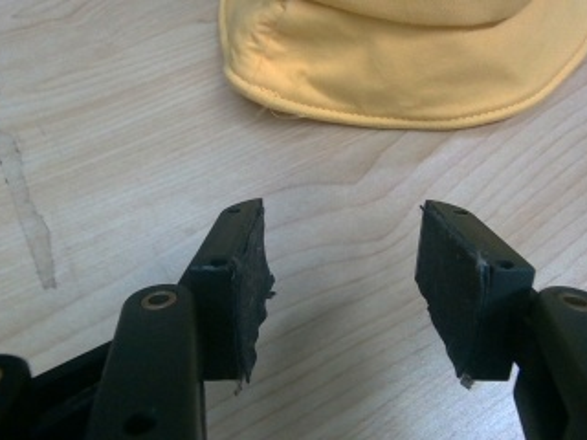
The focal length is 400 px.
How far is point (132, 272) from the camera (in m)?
0.149
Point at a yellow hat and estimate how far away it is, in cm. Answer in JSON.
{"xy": [437, 65], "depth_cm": 14.7}
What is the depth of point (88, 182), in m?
0.163
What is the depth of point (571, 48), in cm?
17.1
